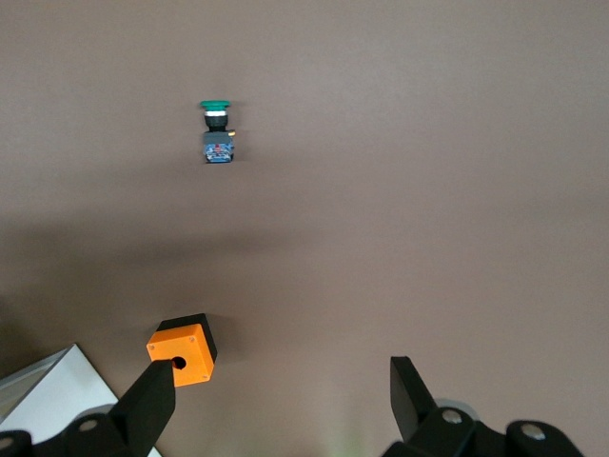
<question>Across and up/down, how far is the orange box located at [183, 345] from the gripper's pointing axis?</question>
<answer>left: 16.0 cm, down: 14.3 cm</answer>
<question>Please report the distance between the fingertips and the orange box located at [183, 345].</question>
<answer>40.3 cm</answer>
